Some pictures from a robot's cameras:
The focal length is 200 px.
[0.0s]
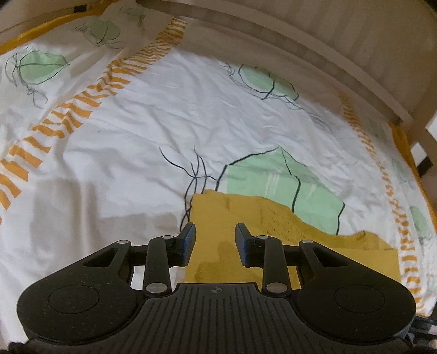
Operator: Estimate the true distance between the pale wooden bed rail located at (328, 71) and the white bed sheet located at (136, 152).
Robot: The pale wooden bed rail located at (328, 71) and the white bed sheet located at (136, 152) sit about 1014 millimetres from each other.
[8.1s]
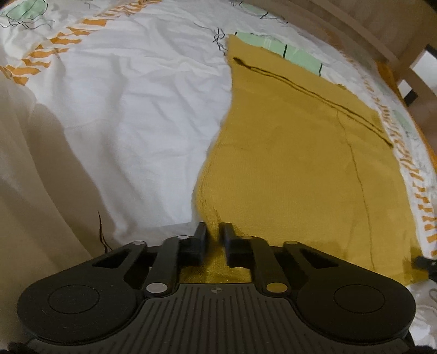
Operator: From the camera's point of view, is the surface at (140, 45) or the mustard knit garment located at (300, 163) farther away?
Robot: Ranking the mustard knit garment located at (300, 163) and the surface at (140, 45) by depth, the farther comes out as the surface at (140, 45).
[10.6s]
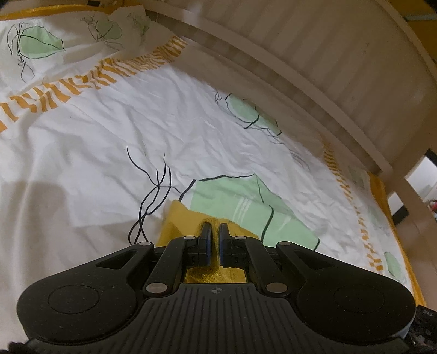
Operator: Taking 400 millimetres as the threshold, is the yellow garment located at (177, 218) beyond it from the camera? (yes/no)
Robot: No.
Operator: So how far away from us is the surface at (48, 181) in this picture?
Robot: The estimated depth of the surface at (48, 181) from the camera is 155 millimetres.
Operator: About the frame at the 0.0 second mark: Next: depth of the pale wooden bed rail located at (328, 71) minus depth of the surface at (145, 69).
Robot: Taking the surface at (145, 69) as the reference, the pale wooden bed rail located at (328, 71) is farther away by 373 millimetres.
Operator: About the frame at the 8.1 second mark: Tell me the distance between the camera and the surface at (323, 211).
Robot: The camera is separated from the surface at (323, 211) by 179 millimetres.
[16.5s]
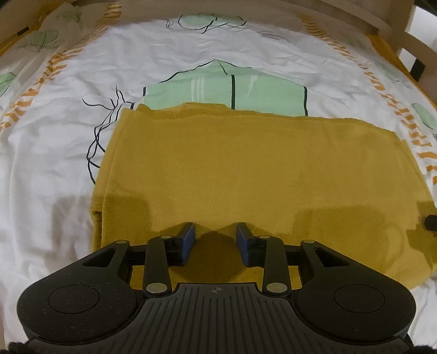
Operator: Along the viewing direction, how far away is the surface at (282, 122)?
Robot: The range from the camera to the surface at (282, 122) is 221 millimetres.
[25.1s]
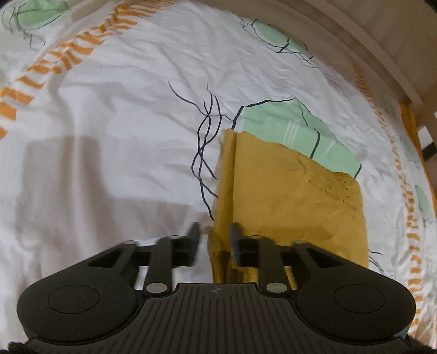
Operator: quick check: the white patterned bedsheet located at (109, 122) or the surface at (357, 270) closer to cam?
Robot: When the white patterned bedsheet located at (109, 122) and the surface at (357, 270) are compared by distance to the camera, the closer is the surface at (357, 270).
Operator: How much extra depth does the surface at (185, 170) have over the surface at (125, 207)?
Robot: How much farther the surface at (185, 170) is than the surface at (125, 207) from the camera: 39 millimetres.
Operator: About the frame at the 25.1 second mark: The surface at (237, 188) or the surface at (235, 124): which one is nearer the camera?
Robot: Of the surface at (237, 188) and the surface at (235, 124), the lower depth value goes to the surface at (237, 188).
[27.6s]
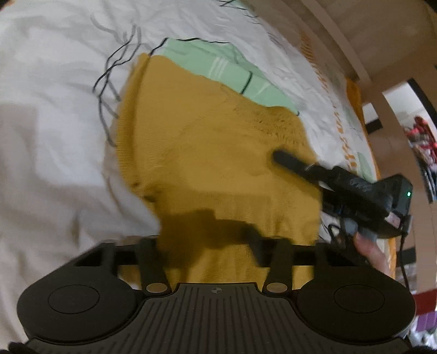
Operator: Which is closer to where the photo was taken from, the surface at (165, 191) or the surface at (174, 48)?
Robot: Of the surface at (165, 191) and the surface at (174, 48), the one in front from the camera's view is the surface at (165, 191).
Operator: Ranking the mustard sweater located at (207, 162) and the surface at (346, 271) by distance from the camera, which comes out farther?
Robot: Ranking the mustard sweater located at (207, 162) and the surface at (346, 271) by depth, the farther comes out as the mustard sweater located at (207, 162).
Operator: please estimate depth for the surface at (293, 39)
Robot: From where the picture was taken, the surface at (293, 39) is about 613 millimetres away.
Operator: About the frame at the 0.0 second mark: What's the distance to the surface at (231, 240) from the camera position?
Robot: Relative to the camera, the surface at (231, 240) sits at a depth of 235 millimetres.
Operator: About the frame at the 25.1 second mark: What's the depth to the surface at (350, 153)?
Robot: Relative to the camera, the surface at (350, 153) sits at a depth of 285 millimetres.
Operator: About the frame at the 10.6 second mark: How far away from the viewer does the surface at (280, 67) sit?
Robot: The z-distance from the camera to the surface at (280, 67) is 817 millimetres.
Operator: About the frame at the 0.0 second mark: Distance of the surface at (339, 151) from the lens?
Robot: The surface at (339, 151) sits 472 millimetres from the camera.
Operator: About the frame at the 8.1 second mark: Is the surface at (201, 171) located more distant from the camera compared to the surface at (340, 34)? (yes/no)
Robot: No.
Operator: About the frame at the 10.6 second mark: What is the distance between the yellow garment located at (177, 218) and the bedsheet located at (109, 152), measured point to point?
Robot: The vector from the yellow garment located at (177, 218) to the bedsheet located at (109, 152) has a length of 125 millimetres.
